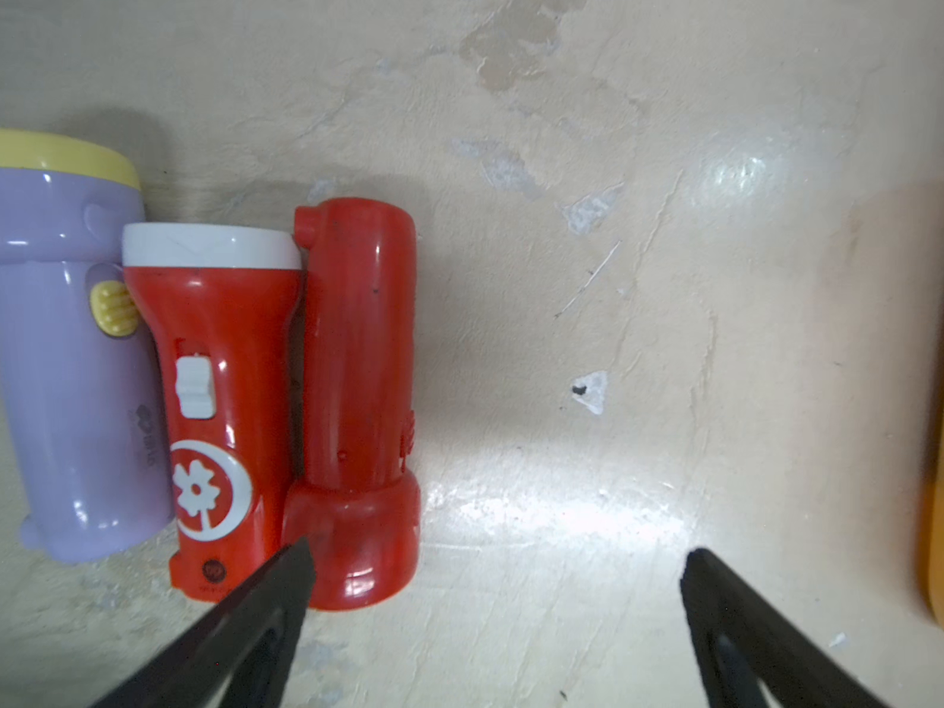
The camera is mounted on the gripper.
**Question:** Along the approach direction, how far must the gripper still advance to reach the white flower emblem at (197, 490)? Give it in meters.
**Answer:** 0.03

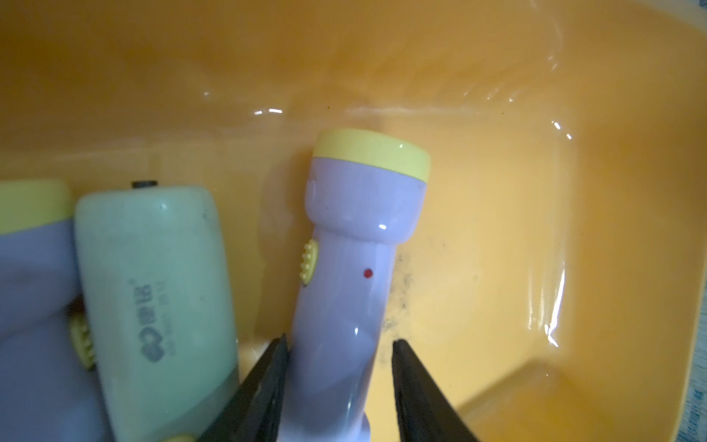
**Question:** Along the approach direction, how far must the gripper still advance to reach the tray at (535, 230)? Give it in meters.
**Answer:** 0.10

